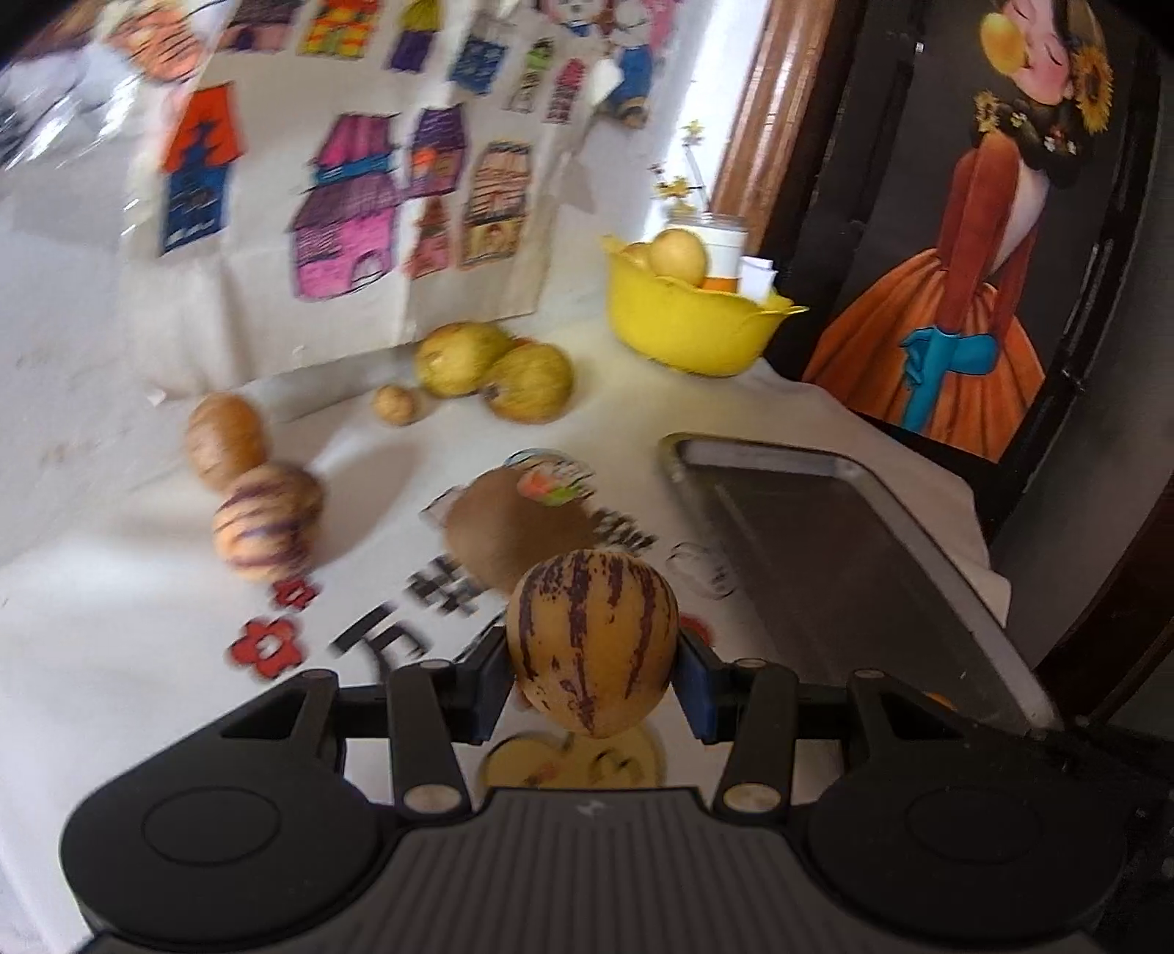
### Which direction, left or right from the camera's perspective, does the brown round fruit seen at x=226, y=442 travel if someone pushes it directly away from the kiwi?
left

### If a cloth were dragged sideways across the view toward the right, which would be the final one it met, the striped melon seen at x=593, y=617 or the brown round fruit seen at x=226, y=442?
the striped melon

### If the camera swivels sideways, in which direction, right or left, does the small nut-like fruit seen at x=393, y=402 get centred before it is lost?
left

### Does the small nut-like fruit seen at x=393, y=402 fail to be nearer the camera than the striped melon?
yes

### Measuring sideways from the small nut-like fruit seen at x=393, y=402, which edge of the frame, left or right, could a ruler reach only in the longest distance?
right

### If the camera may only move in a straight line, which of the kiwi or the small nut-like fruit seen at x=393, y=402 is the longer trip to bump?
the small nut-like fruit

